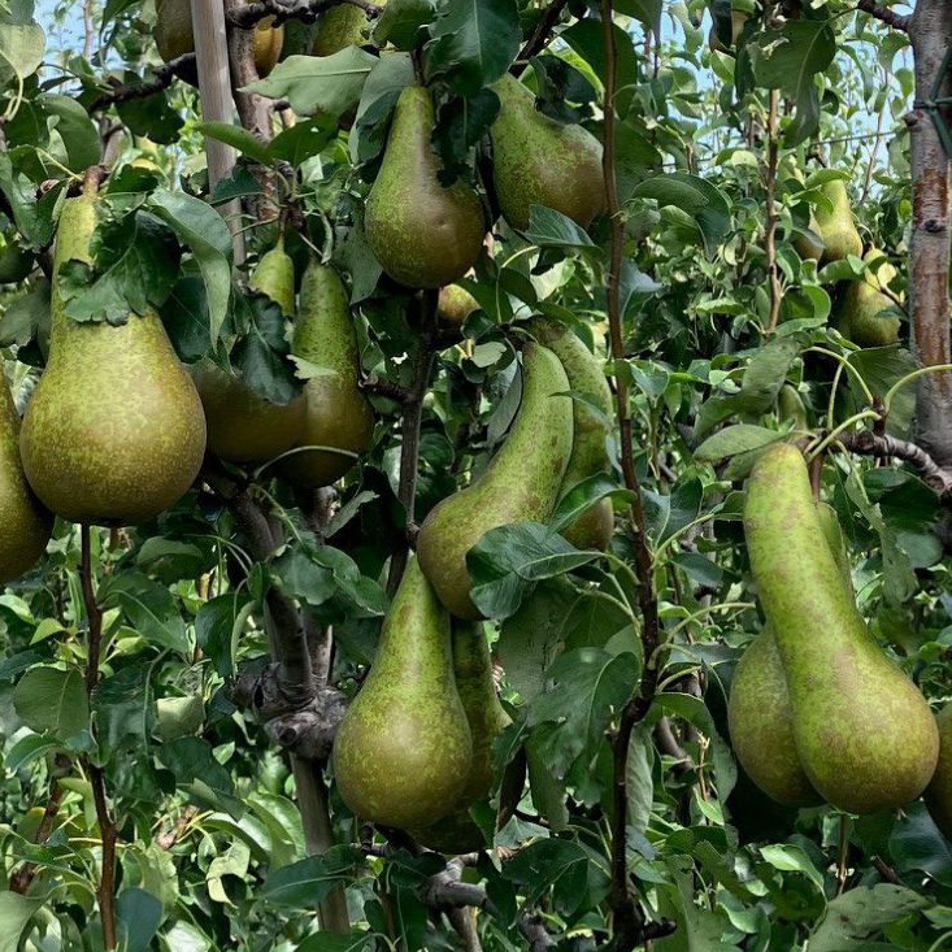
From where the picture was taken, point 327,433 is about 104 cm away.
In camera coordinates, the pear located at 831,651 has a depth of 79 cm.
Of point 408,107 and point 833,733, the one nearer the lens is point 833,733.
The pear located at 831,651 and point 259,350 are 30 cm apart.
The estimated depth of point 259,350 from the camera is 98 cm.
